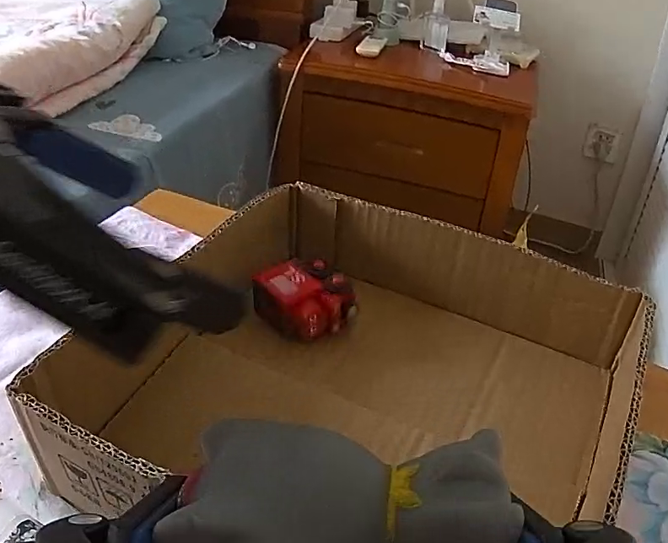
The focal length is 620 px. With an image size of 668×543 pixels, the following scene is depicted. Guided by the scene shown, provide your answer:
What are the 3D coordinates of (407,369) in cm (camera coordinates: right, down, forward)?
(4.4, 5.8, 36.8)

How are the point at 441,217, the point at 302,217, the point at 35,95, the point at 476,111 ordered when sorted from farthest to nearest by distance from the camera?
the point at 441,217
the point at 476,111
the point at 35,95
the point at 302,217

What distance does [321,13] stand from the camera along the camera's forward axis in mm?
1336

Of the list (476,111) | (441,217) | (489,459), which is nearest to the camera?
(489,459)

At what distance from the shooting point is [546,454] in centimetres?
31.6

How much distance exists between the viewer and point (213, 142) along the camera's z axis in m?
1.020

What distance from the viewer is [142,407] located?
324 mm

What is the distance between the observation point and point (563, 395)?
0.358 meters

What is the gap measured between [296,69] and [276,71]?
0.286ft

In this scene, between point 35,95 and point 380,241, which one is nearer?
point 380,241

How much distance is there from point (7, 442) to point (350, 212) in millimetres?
260

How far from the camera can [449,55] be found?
1.196 meters

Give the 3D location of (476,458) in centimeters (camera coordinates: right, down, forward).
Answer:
(2.7, 3.5, 11.4)

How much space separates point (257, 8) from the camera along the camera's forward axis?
1276 mm

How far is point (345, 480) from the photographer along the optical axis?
0.113 m

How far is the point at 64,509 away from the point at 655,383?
0.379m

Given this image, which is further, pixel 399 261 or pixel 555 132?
pixel 555 132

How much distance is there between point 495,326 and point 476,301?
0.022 meters

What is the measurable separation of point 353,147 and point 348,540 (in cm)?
112.4

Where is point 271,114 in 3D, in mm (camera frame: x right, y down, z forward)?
(-122, -310, 1207)

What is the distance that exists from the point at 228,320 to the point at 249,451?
0.098 m

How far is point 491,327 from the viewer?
40.8 centimetres

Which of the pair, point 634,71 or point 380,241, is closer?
point 380,241
